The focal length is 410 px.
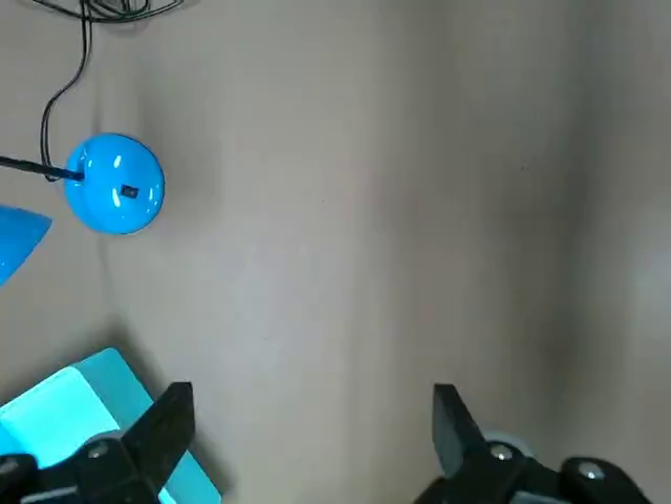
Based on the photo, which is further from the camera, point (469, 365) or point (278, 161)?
point (469, 365)

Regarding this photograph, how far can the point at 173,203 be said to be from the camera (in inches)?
23.19

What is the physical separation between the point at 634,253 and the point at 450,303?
0.926ft

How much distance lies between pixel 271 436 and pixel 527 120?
60.9 cm

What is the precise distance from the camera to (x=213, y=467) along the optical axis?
647mm

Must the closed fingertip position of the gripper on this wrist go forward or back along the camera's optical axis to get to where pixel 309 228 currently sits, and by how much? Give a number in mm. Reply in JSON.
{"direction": "forward", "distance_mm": 437}

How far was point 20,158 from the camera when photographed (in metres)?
0.580

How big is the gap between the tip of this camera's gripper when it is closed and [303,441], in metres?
0.541

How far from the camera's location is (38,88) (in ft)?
1.864

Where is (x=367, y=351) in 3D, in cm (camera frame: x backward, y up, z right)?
(-61.9, -14.2, 4.6)

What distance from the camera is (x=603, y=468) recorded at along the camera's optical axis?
0.088m

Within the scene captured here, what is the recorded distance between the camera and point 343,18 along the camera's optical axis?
55.4cm

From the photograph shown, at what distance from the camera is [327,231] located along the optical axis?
1.949ft

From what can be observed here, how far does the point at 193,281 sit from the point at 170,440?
0.510m

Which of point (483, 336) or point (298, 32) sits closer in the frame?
point (298, 32)

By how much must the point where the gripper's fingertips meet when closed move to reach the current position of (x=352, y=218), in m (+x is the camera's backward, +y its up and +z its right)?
(-0.435, 0.107, 0.031)

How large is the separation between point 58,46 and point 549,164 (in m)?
0.711

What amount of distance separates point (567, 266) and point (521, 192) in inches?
5.17

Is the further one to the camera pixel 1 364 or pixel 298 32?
pixel 1 364

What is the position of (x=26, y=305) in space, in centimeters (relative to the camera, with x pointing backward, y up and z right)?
(-61.0, -7.1, -47.0)

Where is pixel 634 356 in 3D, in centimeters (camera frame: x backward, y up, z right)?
(-61.9, -15.1, 45.7)

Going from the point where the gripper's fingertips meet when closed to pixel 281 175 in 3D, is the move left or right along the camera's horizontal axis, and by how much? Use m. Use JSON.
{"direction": "left", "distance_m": 0.072}

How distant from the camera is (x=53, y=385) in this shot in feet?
2.011

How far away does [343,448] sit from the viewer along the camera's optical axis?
0.641 m

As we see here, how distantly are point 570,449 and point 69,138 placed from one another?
0.894 meters
